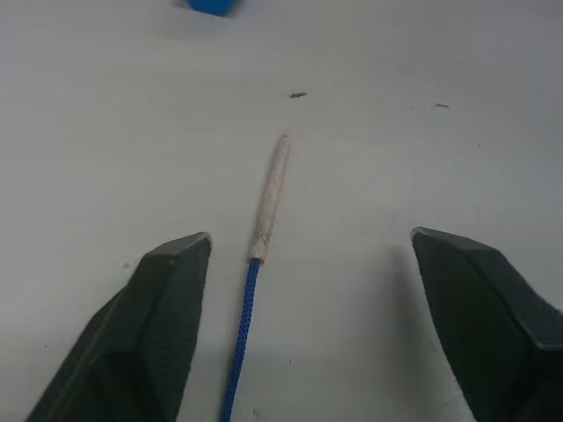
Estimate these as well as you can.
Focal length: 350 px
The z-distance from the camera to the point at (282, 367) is 9.0 cm.
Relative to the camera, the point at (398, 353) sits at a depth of 9.1 cm.
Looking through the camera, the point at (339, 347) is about 9.2 cm away.
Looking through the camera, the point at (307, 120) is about 13.6 cm away.
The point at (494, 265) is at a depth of 7.0 cm.
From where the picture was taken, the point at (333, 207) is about 11.6 cm away.
